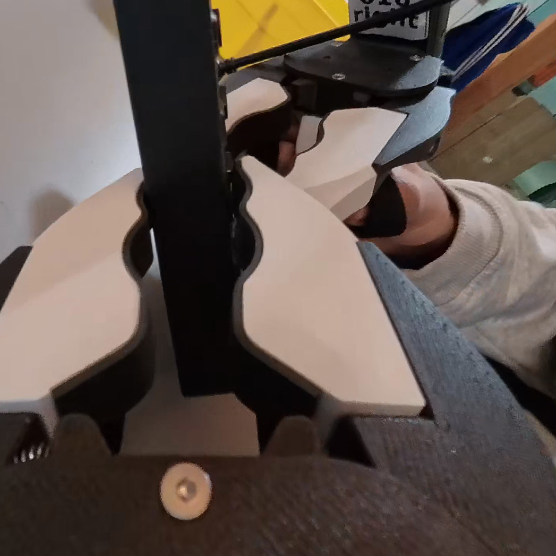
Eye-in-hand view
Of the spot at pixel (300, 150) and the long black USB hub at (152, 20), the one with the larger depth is the spot at pixel (300, 150).
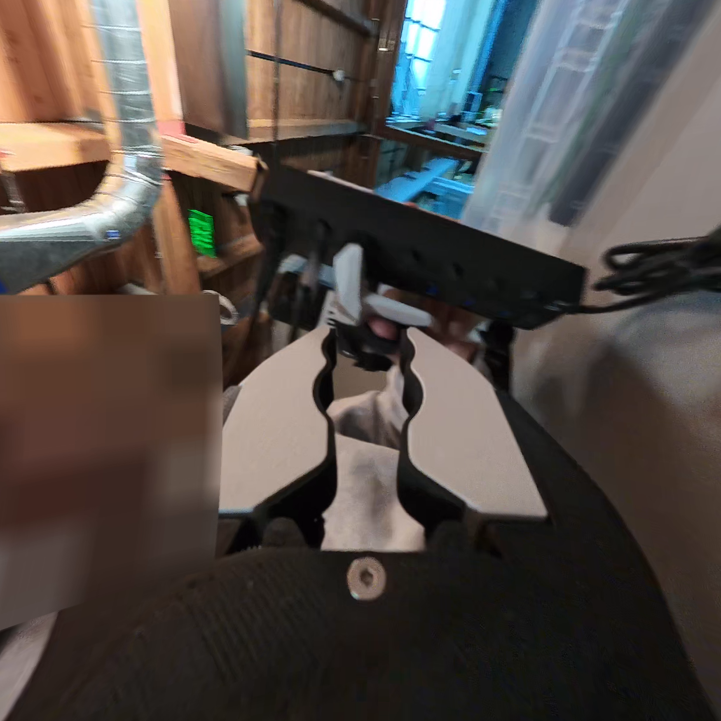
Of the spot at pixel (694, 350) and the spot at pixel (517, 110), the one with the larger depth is the spot at pixel (517, 110).
